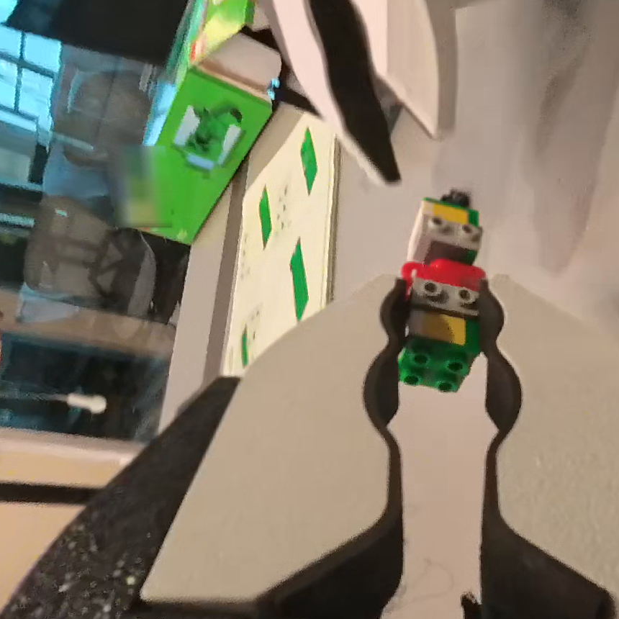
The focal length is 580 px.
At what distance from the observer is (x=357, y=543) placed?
6.9 centimetres

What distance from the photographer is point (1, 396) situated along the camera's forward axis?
3888mm

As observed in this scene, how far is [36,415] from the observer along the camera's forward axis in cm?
401.3

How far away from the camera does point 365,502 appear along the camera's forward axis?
0.242 feet

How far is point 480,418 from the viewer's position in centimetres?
18.9

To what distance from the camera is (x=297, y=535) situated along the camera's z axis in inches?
2.81

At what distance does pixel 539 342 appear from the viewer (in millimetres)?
97

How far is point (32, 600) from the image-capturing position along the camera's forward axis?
0.071m
